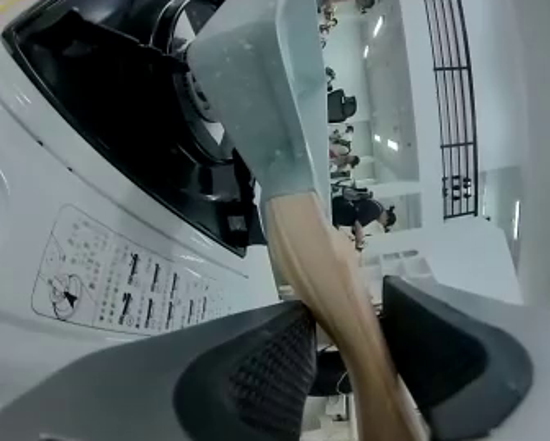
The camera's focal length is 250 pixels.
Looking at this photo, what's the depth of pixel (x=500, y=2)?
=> Close to 1.98 metres.
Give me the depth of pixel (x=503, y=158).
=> Pixel (x=503, y=158) sits about 3.08 metres away.
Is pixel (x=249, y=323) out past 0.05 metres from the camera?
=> Yes.
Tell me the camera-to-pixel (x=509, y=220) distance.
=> Close to 3.49 metres.
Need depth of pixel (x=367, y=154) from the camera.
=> 4.55 metres or so.
